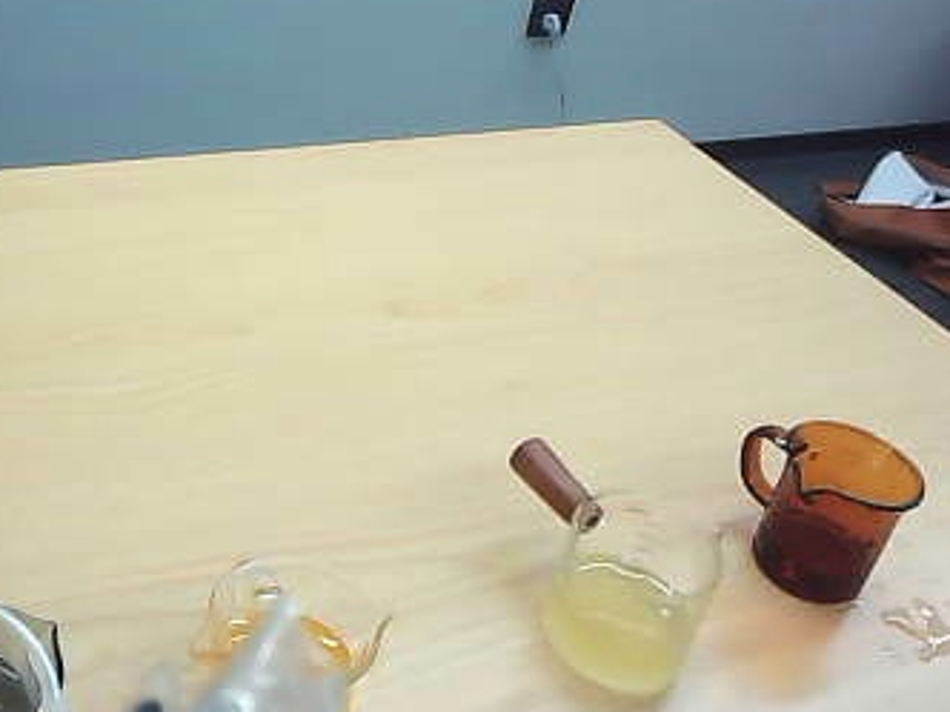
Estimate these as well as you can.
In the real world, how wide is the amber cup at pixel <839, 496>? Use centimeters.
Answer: Probably around 7.4 centimeters.
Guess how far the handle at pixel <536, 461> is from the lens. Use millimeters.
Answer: Maybe 569 millimeters.
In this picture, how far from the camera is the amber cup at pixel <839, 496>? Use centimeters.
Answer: Looks like 55.2 centimeters.
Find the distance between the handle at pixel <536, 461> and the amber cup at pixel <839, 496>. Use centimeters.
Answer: That's roughly 12.6 centimeters.
